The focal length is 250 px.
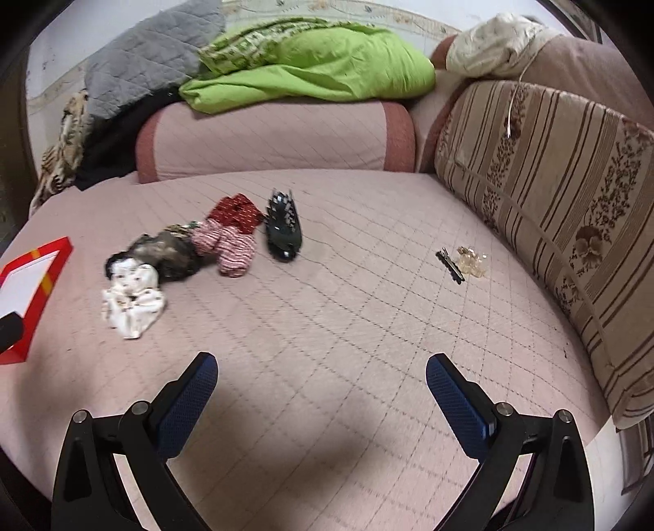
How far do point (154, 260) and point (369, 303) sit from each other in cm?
24.3

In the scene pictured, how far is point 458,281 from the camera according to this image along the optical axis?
0.989 feet

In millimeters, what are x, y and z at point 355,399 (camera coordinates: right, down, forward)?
(27, 97, 191)

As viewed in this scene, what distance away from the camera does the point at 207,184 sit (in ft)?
1.604

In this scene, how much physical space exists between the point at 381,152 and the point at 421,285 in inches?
18.07

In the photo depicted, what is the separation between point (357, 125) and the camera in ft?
1.803

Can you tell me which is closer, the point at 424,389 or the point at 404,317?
the point at 424,389

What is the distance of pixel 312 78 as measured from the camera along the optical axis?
1.535 ft

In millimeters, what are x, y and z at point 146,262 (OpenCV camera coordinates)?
(-195, -22, 227)

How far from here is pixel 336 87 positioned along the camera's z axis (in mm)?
489

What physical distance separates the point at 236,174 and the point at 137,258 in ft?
1.245

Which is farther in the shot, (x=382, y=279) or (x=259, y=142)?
(x=259, y=142)

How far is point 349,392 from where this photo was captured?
196 millimetres

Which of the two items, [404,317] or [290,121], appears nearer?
[404,317]

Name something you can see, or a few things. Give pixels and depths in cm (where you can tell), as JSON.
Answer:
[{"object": "striped cushion", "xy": [552, 204]}, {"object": "small pale gold clip", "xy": [472, 262], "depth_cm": 31.6}, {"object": "thin black hair pin", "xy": [451, 266], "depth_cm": 32.2}]

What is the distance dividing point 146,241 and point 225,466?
244mm

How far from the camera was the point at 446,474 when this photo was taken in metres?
0.137

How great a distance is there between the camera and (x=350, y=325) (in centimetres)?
24.9
